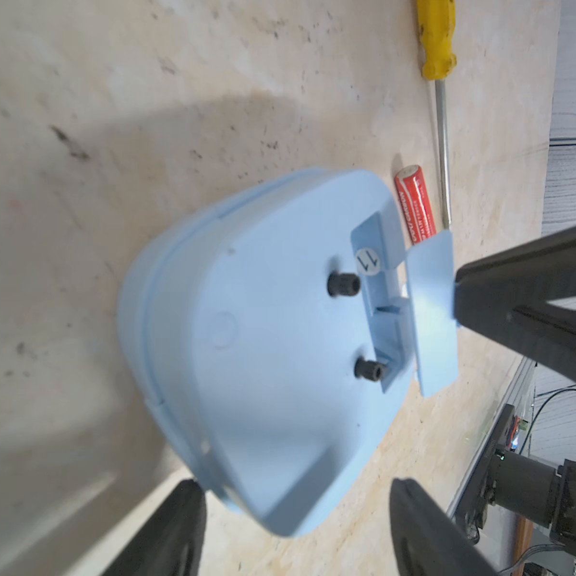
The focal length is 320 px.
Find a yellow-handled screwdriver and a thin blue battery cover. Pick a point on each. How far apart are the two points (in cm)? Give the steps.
Yellow-handled screwdriver: pixel (438, 40), depth ~ 16.3 cm
Thin blue battery cover: pixel (433, 308), depth ~ 9.2 cm
Offset across the image ~ 13.1 cm
Depth offset = 16.3 - 9.2 = 7.1 cm
Straight-line distance = sqrt(offset across the image**2 + depth offset**2) = sqrt(13.1**2 + 7.1**2) = 14.9 cm
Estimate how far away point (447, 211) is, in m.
0.222
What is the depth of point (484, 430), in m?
0.394
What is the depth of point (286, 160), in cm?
11.7
